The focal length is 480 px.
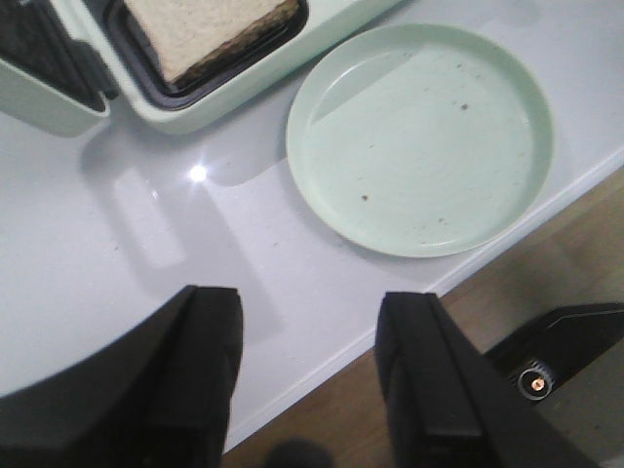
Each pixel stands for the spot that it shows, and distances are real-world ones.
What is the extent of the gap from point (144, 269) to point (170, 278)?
0.87 inches

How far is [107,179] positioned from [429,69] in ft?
0.886

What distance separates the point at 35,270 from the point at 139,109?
158mm

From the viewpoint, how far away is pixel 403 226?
335 mm

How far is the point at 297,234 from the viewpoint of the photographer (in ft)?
1.157

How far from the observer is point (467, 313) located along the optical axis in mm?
1044

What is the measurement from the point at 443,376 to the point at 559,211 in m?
0.286

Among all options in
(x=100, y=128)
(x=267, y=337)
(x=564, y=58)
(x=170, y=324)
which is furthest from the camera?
(x=100, y=128)

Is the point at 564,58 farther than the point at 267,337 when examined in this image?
Yes

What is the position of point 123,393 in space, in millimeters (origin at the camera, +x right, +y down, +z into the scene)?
(-28, 27, 71)

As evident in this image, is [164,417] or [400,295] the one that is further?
[400,295]

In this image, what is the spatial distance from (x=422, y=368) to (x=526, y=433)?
0.066ft

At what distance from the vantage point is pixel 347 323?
32.9 cm

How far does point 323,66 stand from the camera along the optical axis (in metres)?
0.364

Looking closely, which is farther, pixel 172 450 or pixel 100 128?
pixel 100 128

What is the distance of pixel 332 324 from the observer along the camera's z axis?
1.083 ft

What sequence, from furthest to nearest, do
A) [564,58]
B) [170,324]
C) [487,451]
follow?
[564,58] → [170,324] → [487,451]

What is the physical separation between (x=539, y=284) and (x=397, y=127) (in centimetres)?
83.0

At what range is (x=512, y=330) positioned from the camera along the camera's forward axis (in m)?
1.021

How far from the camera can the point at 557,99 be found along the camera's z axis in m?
0.348

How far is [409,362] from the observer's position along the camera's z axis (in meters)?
0.088

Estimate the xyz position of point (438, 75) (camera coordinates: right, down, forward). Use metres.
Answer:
(0.095, -0.104, 0.364)

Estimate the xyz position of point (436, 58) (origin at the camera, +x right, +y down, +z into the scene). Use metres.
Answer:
(0.095, -0.117, 0.368)
